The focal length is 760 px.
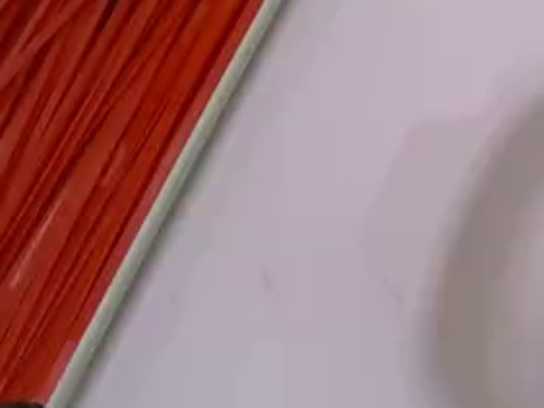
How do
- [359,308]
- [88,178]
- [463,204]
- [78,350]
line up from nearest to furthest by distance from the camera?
[463,204]
[359,308]
[78,350]
[88,178]

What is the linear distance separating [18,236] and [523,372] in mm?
215

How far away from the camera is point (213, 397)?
0.963 feet

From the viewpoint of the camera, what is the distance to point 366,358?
274 mm

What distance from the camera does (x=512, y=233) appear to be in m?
0.257

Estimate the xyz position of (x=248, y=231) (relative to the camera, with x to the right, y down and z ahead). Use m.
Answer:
(-0.008, 0.011, 0.312)

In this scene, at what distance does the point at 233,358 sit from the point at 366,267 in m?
0.061

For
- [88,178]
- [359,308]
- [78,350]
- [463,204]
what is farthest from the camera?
[88,178]

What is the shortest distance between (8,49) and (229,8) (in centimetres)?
11.4

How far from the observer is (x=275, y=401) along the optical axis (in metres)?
0.283

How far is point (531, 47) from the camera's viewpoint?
28.8 centimetres

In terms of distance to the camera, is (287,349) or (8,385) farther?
(8,385)

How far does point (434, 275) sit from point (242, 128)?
128 mm

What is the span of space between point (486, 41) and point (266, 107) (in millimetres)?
98

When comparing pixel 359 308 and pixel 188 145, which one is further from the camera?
pixel 188 145

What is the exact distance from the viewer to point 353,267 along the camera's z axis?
288 mm

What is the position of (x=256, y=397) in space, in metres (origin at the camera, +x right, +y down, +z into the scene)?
(-0.005, 0.070, 0.286)

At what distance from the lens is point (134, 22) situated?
1.162 ft

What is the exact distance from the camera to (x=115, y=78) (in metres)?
0.348

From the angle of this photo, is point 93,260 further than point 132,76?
No

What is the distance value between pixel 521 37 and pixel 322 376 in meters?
0.153

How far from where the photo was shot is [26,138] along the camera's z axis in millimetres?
359

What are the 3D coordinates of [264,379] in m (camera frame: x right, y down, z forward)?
(-0.002, 0.064, 0.287)
